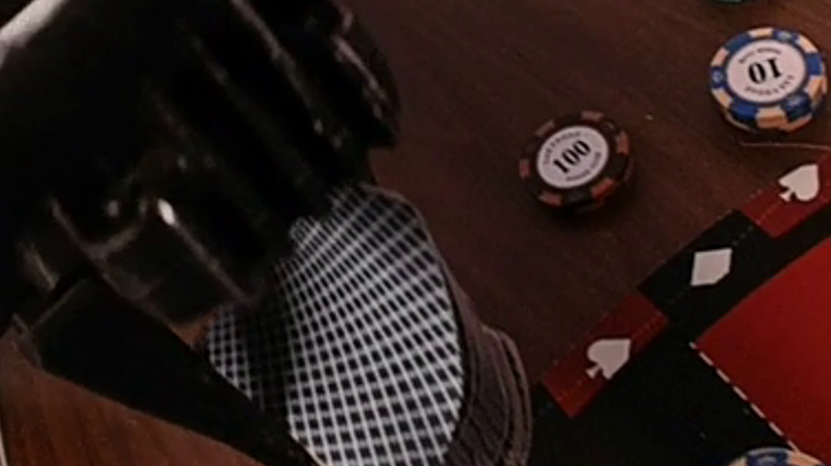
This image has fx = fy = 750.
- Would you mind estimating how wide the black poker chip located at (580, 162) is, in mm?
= 39
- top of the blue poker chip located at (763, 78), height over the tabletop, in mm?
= 18
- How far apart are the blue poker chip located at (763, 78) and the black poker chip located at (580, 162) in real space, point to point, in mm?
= 70
